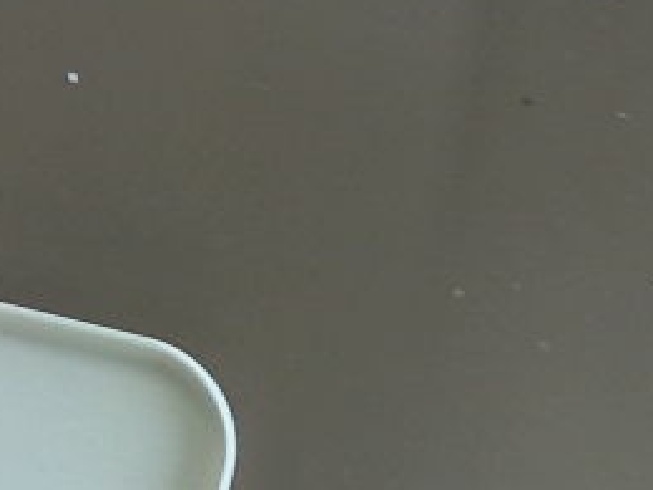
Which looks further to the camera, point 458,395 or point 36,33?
point 36,33

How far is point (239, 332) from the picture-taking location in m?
0.381

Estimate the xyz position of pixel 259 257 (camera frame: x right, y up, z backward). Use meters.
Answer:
(-0.021, -0.004, -0.382)

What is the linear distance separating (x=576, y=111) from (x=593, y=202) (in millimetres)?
30

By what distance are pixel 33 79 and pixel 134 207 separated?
5.4cm

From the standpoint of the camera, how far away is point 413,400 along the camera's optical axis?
373 mm

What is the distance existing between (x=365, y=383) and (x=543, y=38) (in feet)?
0.413

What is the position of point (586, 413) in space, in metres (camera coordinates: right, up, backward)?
(0.084, -0.054, -0.366)

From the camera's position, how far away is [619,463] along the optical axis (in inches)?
14.32

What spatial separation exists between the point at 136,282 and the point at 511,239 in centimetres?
12.3

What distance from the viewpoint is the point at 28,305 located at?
1.277ft

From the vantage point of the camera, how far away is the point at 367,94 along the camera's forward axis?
1.257ft

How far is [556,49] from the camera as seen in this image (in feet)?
1.239

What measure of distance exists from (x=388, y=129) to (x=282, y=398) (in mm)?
94

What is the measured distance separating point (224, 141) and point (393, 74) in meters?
0.059

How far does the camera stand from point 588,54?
0.376 m

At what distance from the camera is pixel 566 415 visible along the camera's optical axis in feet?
1.204

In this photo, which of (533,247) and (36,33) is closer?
(533,247)

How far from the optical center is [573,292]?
0.370m

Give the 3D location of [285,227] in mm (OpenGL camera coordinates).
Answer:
(-13, 6, -382)
